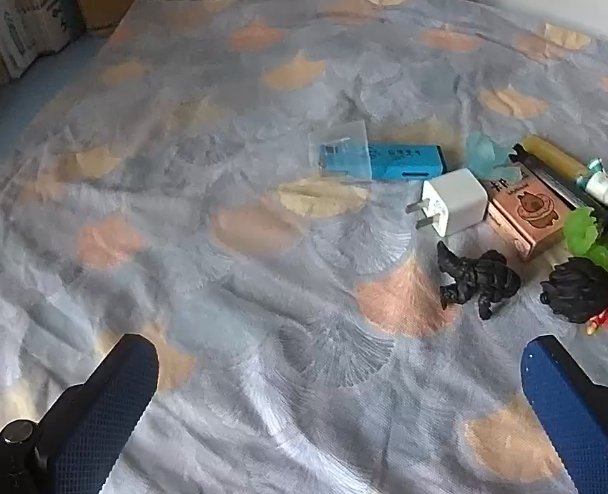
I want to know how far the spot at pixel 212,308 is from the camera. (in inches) 8.9
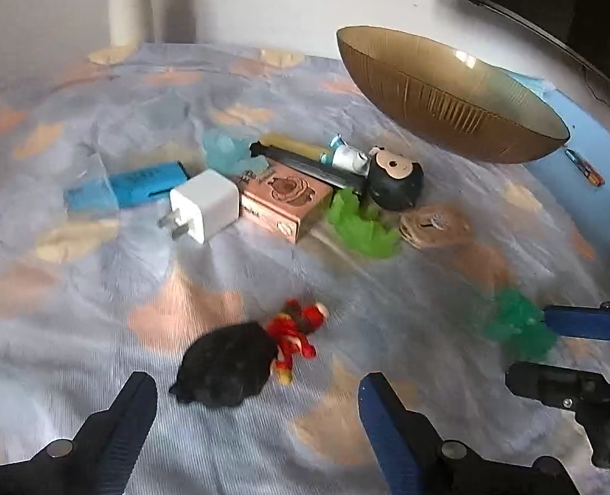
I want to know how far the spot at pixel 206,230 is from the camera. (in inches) 7.2
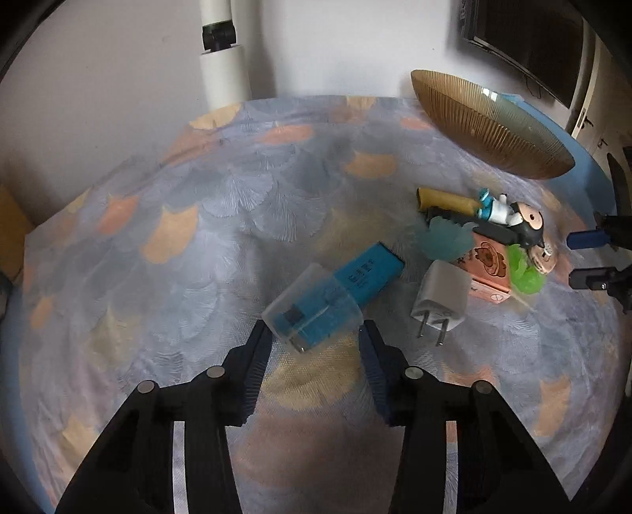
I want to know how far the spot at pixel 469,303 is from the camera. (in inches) 5.2
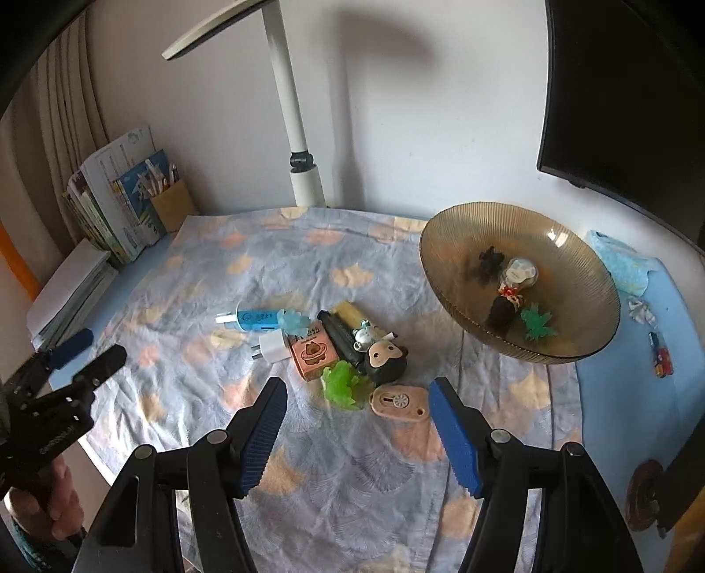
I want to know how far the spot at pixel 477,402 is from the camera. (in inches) 9.2
